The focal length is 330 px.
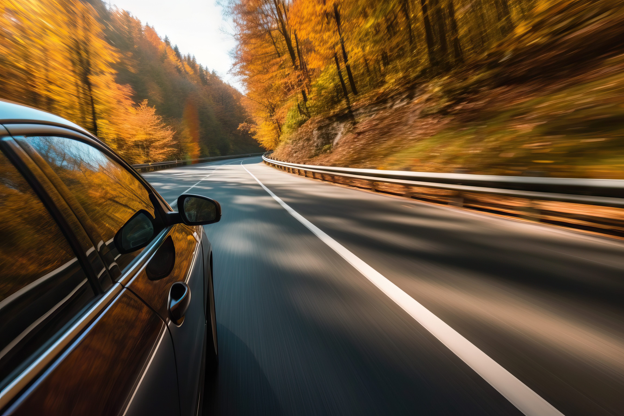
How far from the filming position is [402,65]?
21203mm

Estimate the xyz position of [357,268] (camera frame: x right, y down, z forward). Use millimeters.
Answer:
(531, 715, 3846)

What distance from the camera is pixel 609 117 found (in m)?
6.60

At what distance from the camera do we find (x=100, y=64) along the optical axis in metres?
19.3

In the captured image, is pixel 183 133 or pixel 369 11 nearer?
pixel 369 11

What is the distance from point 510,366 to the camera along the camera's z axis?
6.42 feet

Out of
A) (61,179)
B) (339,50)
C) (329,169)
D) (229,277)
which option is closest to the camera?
(61,179)

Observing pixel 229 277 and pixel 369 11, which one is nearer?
pixel 229 277

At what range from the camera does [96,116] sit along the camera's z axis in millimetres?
19375

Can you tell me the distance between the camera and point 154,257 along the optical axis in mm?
1603

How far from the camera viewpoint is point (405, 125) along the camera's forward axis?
15977 mm

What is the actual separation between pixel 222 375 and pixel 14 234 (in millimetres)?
1418

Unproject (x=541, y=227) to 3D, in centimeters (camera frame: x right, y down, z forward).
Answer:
(357, 30, 507)

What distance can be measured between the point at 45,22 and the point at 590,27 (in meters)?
20.8

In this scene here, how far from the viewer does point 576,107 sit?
24.8 feet

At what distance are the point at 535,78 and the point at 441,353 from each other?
36.1ft

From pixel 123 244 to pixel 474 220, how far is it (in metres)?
5.75

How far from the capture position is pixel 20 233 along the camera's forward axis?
1038 millimetres

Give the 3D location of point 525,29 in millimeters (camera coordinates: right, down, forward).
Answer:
(7761, -6476, 11859)

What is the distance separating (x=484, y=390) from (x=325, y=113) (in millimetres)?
27276

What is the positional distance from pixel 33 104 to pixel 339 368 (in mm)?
18350

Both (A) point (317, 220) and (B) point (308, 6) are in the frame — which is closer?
(A) point (317, 220)

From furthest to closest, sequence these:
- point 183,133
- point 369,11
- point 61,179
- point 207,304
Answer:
point 183,133
point 369,11
point 207,304
point 61,179
